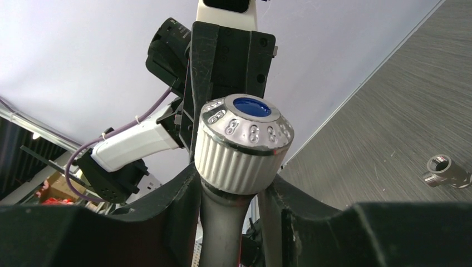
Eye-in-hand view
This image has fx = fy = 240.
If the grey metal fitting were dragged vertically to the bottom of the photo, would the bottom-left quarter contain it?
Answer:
no
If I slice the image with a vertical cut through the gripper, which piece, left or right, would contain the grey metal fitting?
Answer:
right
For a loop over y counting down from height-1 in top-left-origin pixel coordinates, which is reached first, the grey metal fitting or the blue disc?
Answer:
the grey metal fitting
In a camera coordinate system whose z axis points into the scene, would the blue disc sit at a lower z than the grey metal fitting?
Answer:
yes
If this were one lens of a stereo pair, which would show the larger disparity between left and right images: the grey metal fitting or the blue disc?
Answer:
the blue disc
